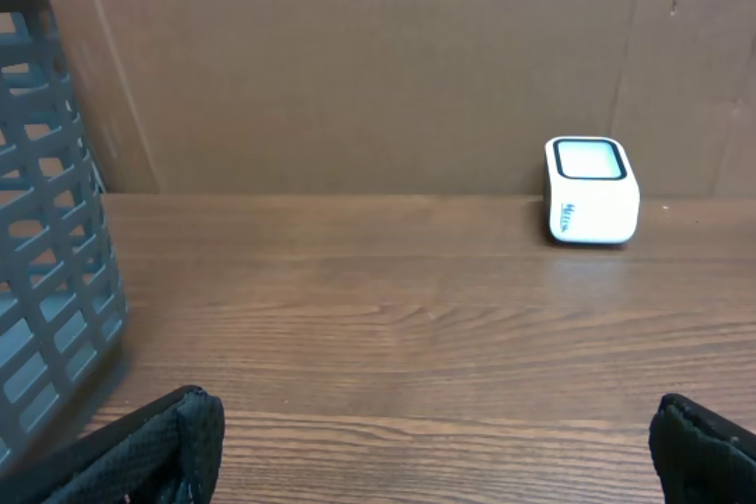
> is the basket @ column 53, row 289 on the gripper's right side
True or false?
False.
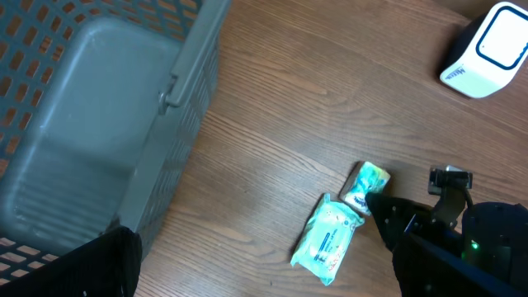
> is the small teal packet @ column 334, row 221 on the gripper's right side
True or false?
True.
